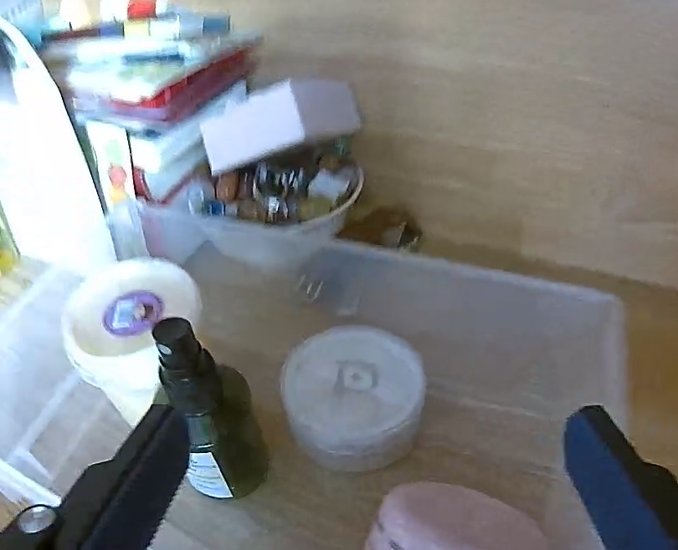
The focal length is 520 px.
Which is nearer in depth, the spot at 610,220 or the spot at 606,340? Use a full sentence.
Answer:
Checking the spot at 610,220 against the spot at 606,340, the one with less depth is the spot at 606,340.
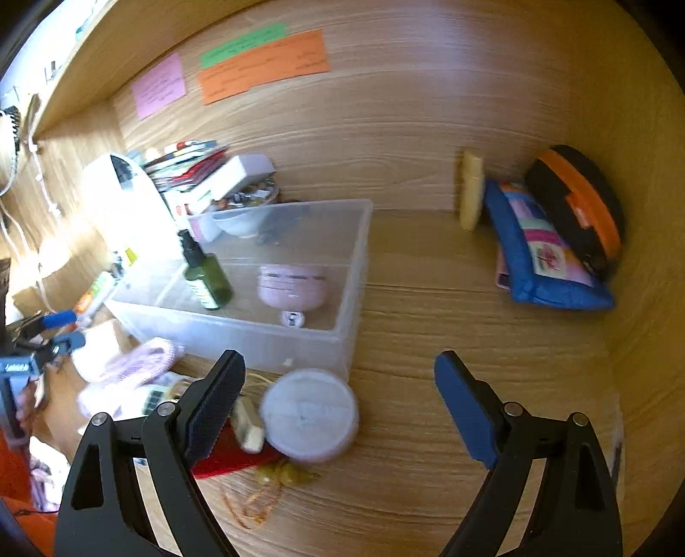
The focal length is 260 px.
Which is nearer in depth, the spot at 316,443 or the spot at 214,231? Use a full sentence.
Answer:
Checking the spot at 316,443 against the spot at 214,231, the one with less depth is the spot at 316,443.
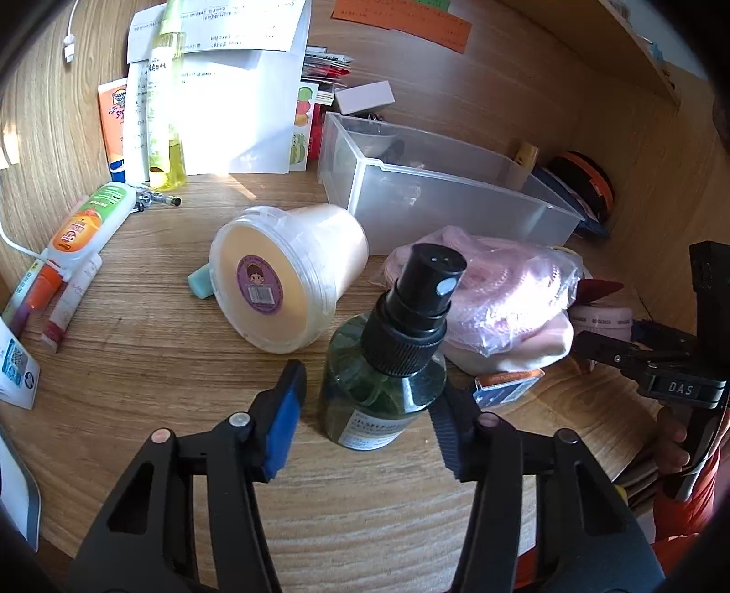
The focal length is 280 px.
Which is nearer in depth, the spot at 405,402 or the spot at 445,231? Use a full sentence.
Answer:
Checking the spot at 405,402 against the spot at 445,231, the one with less depth is the spot at 405,402.
